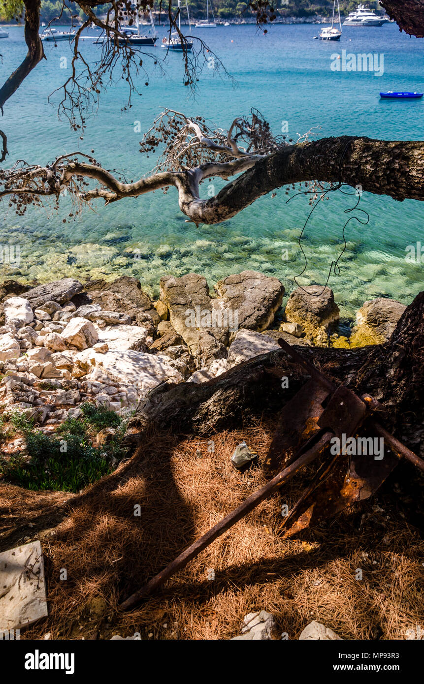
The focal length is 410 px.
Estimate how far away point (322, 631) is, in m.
1.77
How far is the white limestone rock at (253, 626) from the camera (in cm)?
180.0
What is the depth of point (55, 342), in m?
6.06
